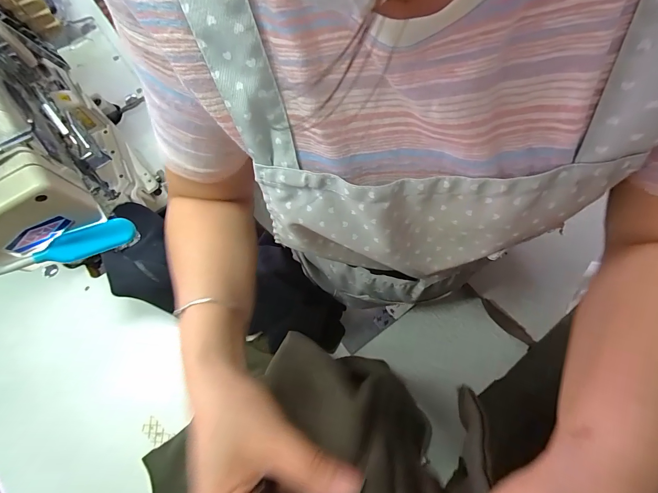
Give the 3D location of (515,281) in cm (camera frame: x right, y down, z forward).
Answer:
(32.0, 6.0, 57.5)

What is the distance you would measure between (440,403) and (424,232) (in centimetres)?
39.0

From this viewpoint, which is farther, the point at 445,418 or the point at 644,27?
the point at 445,418

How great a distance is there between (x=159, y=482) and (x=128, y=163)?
481mm

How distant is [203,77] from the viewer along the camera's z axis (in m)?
0.193

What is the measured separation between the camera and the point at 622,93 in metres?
0.158

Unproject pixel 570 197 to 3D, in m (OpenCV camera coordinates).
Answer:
(0.147, -0.030, 0.204)

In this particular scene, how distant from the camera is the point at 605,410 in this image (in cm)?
16.8

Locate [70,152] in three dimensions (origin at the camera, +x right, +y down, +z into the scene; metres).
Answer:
(-0.336, -0.122, 0.438)

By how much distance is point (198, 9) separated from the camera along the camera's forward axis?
16.9 cm

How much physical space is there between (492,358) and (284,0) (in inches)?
22.50

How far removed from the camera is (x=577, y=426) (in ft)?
0.542

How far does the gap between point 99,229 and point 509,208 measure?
0.369 m

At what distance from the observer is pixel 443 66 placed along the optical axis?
0.164 m

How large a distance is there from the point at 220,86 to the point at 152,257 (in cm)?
36.6

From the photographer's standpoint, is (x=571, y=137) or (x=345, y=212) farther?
(x=345, y=212)

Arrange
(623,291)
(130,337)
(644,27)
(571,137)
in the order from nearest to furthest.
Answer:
(644,27) → (571,137) → (623,291) → (130,337)

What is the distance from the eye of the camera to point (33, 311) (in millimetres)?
511

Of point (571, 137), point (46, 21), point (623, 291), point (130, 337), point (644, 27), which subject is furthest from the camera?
point (130, 337)

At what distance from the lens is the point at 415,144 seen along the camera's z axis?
0.678 feet

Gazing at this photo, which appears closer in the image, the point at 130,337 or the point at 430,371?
the point at 430,371

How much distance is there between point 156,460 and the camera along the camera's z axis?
500mm

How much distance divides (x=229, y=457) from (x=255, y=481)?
20 mm
